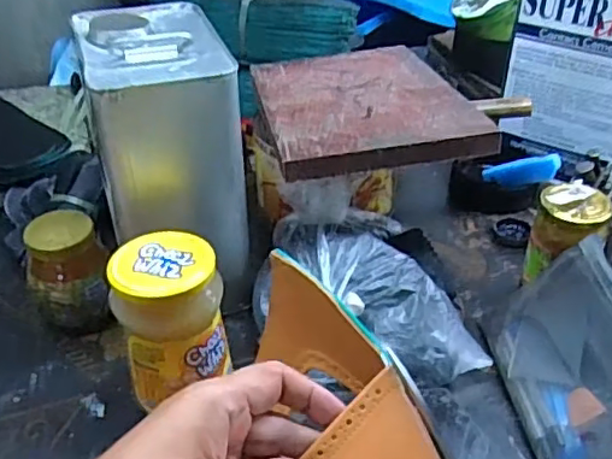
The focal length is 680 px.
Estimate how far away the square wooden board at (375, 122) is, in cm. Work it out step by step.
Edge pixels: (258, 131), (472, 103)
True size ≈ 21.1 cm
Apparent size = √((472 − 258)² + (131 − 103)²) = 216 px
Depth = focal length × true size / apparent size = 680 × 21.1 / 216 = 66.4 cm
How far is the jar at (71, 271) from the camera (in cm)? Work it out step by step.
Edge pixels: (66, 209), (66, 331)
True size ≈ 10.6 cm
Apparent size = 331 − 209 = 122 px
Depth = focal length × true size / apparent size = 680 × 10.6 / 122 = 59.1 cm
